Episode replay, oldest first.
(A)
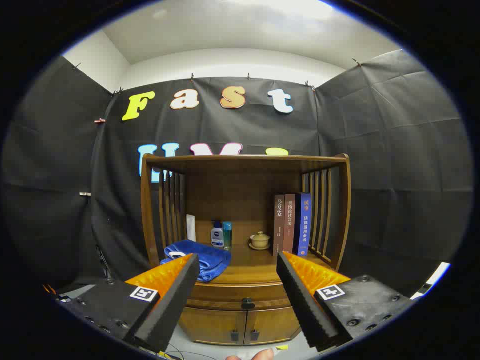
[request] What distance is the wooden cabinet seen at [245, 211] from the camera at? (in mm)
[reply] 695 millimetres
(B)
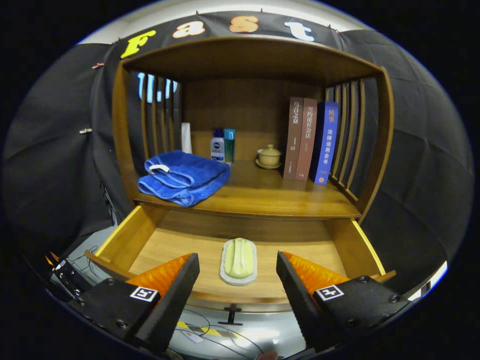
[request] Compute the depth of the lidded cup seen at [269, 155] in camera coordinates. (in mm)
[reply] 495 millimetres
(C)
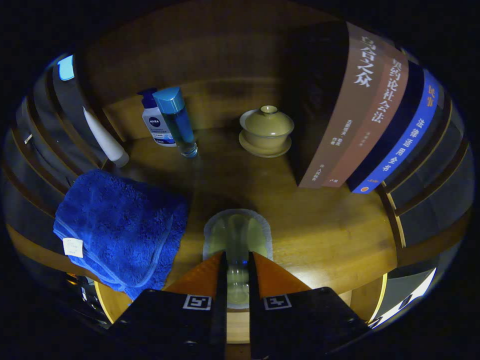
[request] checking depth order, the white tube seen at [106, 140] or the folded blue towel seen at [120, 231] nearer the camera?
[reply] The folded blue towel
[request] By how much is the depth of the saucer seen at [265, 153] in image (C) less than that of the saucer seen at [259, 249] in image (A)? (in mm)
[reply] 345 millimetres
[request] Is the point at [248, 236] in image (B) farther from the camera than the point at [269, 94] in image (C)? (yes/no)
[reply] Yes
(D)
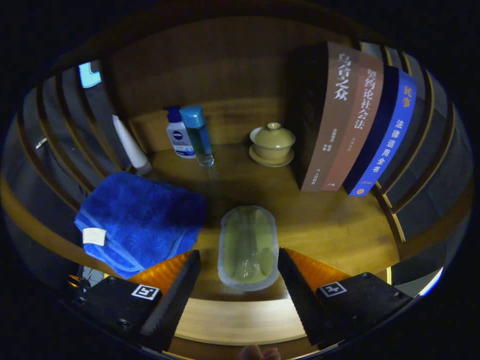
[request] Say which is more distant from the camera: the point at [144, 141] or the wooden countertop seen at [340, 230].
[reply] The point at [144, 141]
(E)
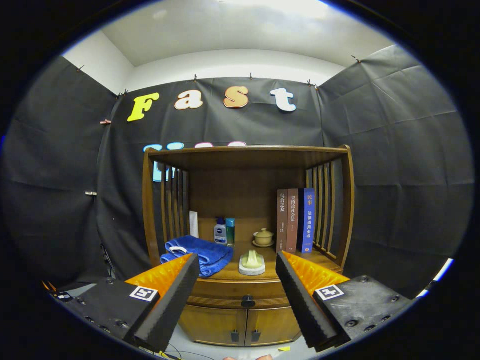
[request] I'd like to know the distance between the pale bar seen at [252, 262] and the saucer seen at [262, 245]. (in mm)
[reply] 213 millimetres
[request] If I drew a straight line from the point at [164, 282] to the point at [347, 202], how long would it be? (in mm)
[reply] 441 millimetres
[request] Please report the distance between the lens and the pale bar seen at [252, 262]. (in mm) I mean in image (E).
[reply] 384 millimetres
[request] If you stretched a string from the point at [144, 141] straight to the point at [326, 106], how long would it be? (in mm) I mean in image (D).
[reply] 388 millimetres
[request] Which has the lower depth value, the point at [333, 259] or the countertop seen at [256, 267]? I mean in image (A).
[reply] The point at [333, 259]
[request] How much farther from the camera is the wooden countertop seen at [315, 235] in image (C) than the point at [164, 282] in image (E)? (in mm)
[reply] 103 millimetres
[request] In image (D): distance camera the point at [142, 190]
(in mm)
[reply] 199 millimetres
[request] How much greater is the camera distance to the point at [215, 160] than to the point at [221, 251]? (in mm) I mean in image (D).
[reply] 158 millimetres
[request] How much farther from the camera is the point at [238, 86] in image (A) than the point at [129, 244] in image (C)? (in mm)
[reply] 1012 millimetres
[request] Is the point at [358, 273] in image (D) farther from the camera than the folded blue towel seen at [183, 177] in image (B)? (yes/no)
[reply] No
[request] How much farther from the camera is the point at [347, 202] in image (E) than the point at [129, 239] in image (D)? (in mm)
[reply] 212 millimetres
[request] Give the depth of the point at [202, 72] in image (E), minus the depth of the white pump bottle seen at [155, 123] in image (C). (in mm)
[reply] 984 millimetres
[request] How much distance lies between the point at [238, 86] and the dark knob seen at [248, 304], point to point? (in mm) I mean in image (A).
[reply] 1515 millimetres
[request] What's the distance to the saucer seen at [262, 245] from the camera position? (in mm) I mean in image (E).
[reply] 585 millimetres
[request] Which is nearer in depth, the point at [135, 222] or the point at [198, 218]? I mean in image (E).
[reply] The point at [198, 218]
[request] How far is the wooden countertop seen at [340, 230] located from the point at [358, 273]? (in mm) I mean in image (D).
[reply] 86 millimetres
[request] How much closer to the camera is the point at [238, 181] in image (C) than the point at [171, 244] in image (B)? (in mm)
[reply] 109 millimetres
